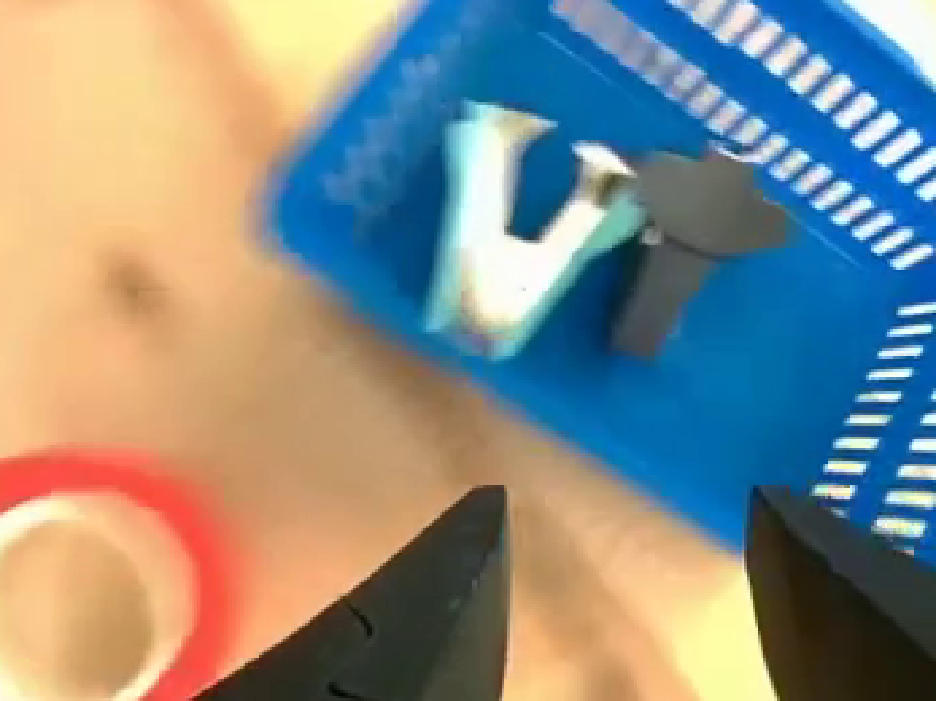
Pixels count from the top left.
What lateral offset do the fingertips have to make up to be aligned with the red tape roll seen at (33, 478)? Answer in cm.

left 10.7 centimetres

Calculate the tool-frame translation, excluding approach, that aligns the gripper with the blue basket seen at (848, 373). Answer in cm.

right 6.6 centimetres / down 2.5 centimetres

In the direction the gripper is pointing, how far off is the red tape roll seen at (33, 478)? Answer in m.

0.047 metres

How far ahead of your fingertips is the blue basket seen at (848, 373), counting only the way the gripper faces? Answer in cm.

12.8 centimetres

